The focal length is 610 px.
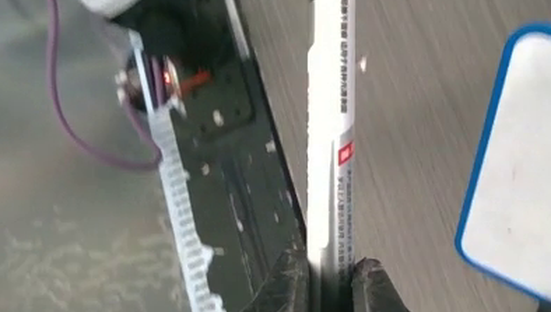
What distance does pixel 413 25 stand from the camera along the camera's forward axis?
0.57 meters

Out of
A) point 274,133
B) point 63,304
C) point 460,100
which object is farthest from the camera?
point 63,304

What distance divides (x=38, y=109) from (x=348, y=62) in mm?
672

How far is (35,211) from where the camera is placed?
69.7 cm

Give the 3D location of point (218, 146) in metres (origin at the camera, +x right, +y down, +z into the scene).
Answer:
(-0.054, -0.009, 0.618)

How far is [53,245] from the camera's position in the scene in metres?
0.67

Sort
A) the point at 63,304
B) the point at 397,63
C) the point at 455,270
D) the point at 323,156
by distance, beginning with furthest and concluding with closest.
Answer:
1. the point at 63,304
2. the point at 397,63
3. the point at 455,270
4. the point at 323,156

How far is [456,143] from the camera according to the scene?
0.52 meters

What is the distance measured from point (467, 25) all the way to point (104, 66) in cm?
40.2

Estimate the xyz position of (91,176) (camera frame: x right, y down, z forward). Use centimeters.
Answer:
(-19.4, 2.4, 67.7)

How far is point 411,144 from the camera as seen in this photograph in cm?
53.7

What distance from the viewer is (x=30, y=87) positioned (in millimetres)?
751

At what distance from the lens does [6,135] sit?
74.6 centimetres

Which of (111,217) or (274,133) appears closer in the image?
(274,133)

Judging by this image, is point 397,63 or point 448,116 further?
point 397,63

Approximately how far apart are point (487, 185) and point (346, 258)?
1.027ft

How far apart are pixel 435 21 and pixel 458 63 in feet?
0.16

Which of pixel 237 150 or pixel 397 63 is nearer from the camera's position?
pixel 397 63

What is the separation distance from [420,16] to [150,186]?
0.32m

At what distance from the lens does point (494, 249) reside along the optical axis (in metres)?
0.44

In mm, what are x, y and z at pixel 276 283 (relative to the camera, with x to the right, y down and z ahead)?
(0, 25, 120)

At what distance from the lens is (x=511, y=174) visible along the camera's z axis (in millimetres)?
394

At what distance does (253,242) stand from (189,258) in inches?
2.74
